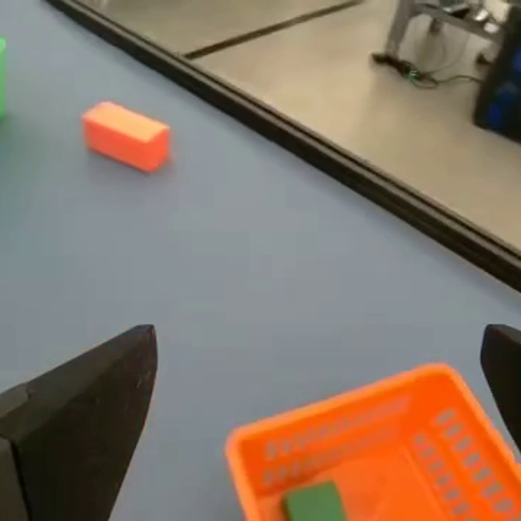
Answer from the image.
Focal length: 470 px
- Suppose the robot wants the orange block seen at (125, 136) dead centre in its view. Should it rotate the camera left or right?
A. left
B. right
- A
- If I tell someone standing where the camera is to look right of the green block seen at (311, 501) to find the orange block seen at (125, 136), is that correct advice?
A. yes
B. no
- B
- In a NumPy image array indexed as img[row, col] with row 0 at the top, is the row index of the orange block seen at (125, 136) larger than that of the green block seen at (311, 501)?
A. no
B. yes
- A
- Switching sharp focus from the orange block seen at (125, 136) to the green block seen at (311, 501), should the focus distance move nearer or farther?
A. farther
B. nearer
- B
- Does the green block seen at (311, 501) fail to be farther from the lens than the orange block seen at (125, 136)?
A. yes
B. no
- A
